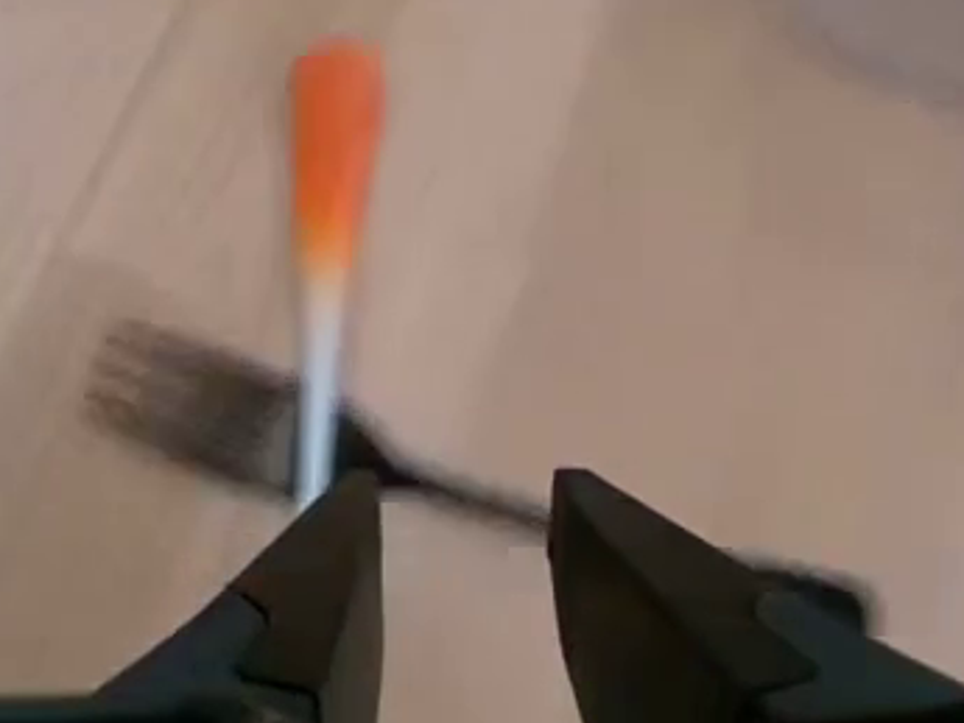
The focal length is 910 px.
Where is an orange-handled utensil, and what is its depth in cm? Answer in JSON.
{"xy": [339, 90], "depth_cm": 20.4}
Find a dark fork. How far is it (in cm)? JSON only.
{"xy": [196, 403], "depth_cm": 18.4}
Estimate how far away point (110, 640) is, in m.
0.172
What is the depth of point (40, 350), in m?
0.181
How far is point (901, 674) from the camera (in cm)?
6.1
